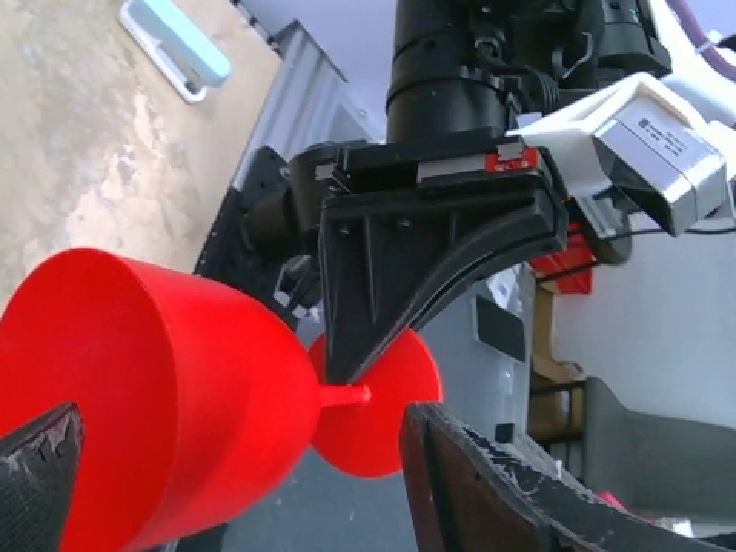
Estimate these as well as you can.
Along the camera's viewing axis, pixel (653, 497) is 230 centimeters out.
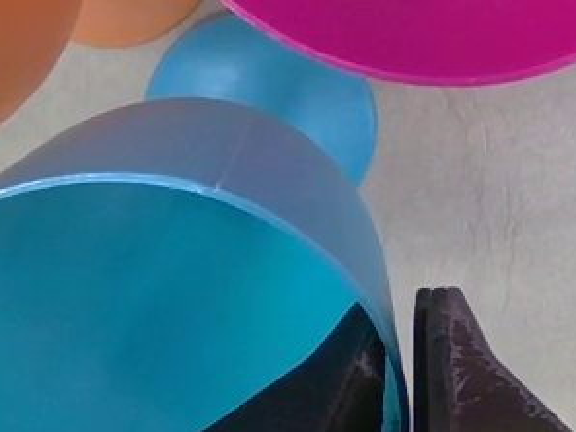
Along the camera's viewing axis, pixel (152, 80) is 28 centimeters out.
